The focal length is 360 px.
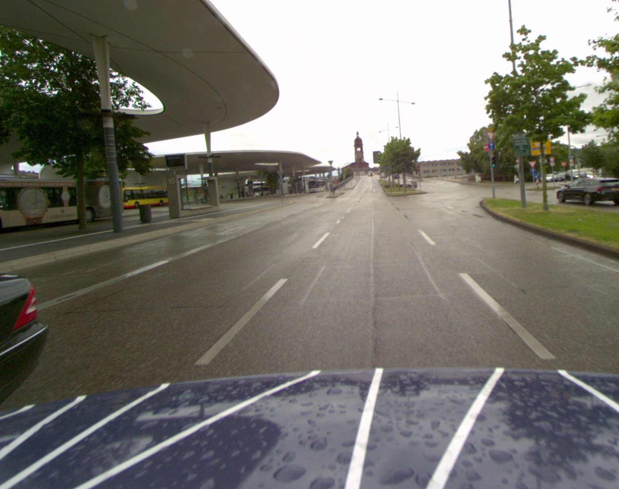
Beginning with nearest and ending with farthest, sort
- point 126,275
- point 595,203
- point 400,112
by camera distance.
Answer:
point 126,275
point 595,203
point 400,112

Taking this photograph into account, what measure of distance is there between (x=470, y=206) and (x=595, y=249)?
1504 centimetres

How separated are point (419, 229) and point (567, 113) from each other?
782cm

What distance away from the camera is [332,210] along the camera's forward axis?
23.8m

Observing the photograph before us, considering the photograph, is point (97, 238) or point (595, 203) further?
point (595, 203)

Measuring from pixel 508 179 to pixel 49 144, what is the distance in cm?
7625

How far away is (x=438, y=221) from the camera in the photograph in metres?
14.4

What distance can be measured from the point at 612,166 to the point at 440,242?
2240 inches

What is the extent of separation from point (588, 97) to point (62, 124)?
2291 centimetres

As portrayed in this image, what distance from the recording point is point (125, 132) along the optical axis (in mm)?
18908

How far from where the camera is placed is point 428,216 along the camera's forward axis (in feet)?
55.3

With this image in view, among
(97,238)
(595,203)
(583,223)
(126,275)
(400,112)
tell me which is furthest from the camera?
(400,112)

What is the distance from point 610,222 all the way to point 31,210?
1100 inches

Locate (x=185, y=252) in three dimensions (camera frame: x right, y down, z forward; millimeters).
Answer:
(-3270, 137, 10955)

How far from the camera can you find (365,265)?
24.9ft

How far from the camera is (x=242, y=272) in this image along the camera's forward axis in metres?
7.89

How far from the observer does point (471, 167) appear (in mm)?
67418

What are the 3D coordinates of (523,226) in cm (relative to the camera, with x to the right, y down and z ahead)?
(706, -52, 1065)

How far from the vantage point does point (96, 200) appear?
2733 centimetres

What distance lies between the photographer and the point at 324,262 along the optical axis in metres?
8.24

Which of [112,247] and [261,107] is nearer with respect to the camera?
[112,247]

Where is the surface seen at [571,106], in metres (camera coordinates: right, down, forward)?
(10.27, -5.30, 11.72)
